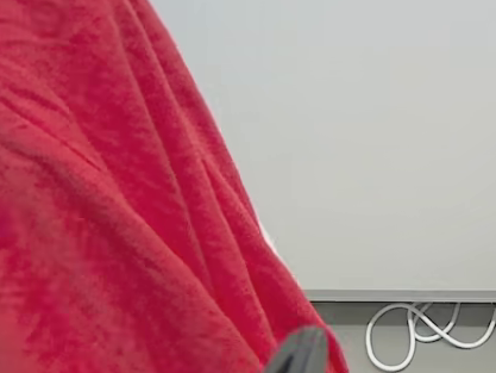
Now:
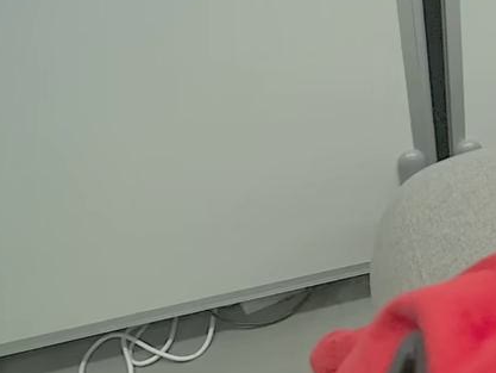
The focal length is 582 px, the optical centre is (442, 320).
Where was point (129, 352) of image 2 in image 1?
[413, 325]
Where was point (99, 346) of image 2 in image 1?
[386, 312]
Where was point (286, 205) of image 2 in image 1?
out of view
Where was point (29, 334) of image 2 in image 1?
[337, 288]
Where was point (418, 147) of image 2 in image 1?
out of view
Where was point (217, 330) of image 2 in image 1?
out of view
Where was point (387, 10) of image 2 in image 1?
out of view
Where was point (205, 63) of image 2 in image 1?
out of view
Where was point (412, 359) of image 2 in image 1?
on the gripper
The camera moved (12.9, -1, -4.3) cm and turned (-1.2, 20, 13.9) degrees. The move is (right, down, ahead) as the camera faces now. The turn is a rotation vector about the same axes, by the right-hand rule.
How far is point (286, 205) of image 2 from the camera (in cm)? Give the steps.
In image 1: out of view, so can't triangulate
Depth ≈ 78.9 cm
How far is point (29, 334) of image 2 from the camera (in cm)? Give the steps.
In image 1: (337, 288)
Lens distortion: too large to triangulate
Depth ≈ 80.6 cm
